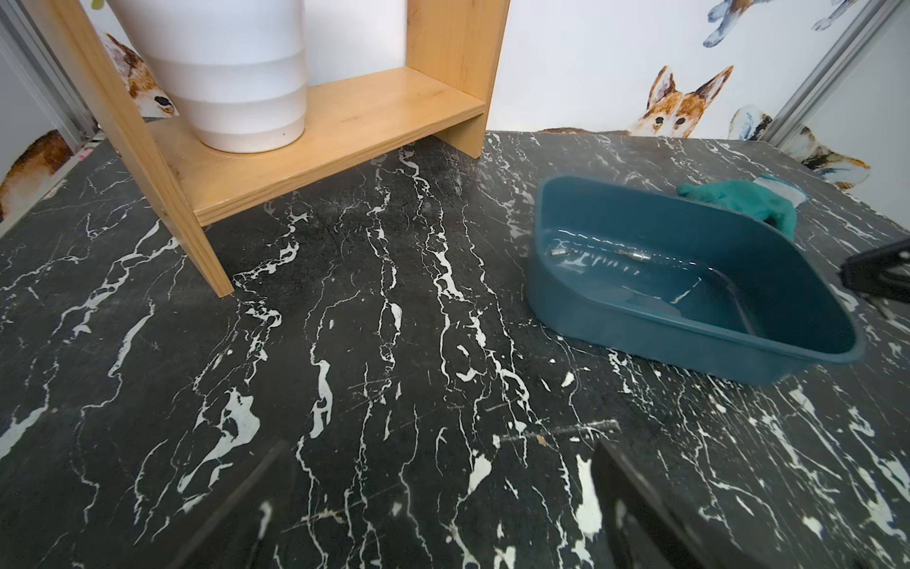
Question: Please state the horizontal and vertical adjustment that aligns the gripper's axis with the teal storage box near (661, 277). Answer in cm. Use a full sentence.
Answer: The alignment correction needed for the teal storage box near (661, 277) in the tool frame is 23.0 cm to the right and 6.5 cm down.

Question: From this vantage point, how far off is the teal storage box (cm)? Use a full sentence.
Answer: Measured from the camera, the teal storage box is 33.7 cm away.

